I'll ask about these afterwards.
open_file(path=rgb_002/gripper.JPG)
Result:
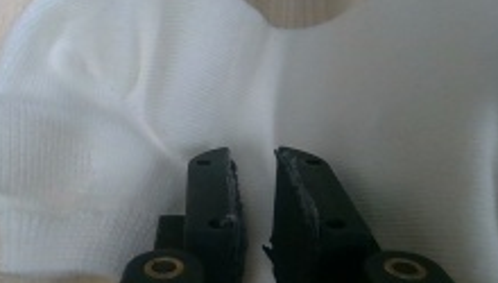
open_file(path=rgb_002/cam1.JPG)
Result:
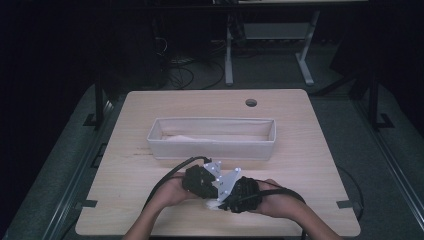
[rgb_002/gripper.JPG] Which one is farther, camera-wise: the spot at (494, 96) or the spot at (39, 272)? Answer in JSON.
{"answer": "spot at (39, 272)"}
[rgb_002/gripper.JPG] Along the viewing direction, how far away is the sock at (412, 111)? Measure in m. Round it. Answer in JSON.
{"answer_m": 0.08}
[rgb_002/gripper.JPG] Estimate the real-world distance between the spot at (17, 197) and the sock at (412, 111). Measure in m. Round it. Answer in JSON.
{"answer_m": 0.07}
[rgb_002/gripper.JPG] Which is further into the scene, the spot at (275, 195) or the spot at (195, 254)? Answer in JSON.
{"answer": "spot at (275, 195)"}
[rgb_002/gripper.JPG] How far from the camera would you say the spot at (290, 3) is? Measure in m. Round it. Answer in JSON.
{"answer_m": 0.15}
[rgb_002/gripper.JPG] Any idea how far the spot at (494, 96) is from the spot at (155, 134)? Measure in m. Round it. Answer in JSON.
{"answer_m": 0.06}
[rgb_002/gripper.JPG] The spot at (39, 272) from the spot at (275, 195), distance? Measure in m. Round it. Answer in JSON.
{"answer_m": 0.05}
